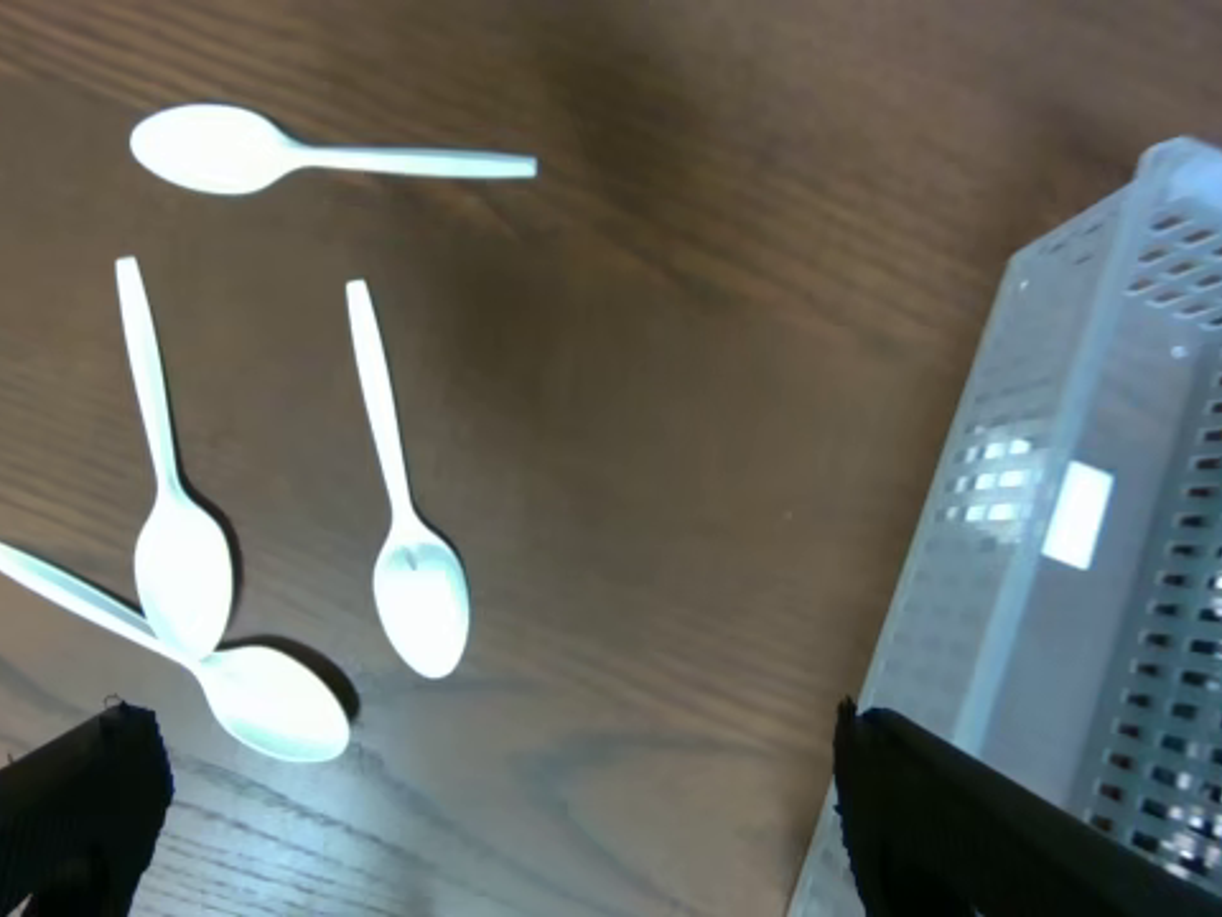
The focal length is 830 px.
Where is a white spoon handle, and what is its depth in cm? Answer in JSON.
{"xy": [133, 291], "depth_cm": 34.6}
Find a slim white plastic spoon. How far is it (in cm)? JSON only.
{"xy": [273, 704], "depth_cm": 33.1}
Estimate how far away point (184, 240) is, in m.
0.35
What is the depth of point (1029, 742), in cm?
36.0
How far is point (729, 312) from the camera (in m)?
0.37
